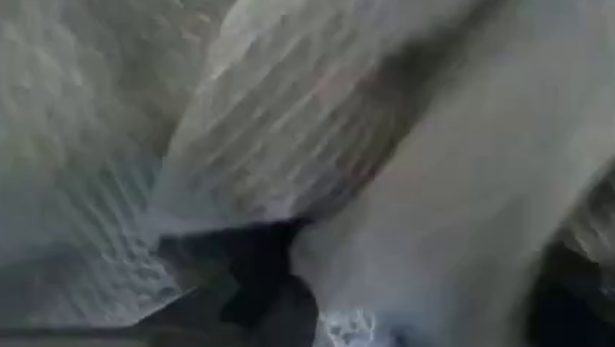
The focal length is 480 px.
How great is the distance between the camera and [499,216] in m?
0.085

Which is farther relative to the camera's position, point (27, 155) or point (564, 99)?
point (27, 155)

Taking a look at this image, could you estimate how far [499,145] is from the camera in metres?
0.085

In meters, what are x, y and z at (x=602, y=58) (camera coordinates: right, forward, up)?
(0.055, 0.083, 0.021)

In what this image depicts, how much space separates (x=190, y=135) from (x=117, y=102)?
0.83 inches

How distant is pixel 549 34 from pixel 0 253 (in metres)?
0.120

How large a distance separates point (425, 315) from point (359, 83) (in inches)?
1.80

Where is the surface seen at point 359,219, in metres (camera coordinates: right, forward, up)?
(0.010, 0.092, -0.009)

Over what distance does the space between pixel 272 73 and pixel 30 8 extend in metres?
0.057

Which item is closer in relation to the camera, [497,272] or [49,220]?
[497,272]

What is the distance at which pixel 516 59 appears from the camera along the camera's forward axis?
8.4 cm

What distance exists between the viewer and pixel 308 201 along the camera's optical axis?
97 mm

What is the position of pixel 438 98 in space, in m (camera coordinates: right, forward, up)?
(0.025, 0.089, 0.014)

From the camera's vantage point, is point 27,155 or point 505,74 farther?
point 27,155

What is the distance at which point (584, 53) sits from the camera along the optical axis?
83mm

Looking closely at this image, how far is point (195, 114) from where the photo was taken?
3.81 inches

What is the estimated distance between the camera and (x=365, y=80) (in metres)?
0.093

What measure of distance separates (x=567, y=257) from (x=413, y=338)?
3.2 centimetres

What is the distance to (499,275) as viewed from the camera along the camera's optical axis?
0.081 m

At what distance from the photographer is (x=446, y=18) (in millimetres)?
89
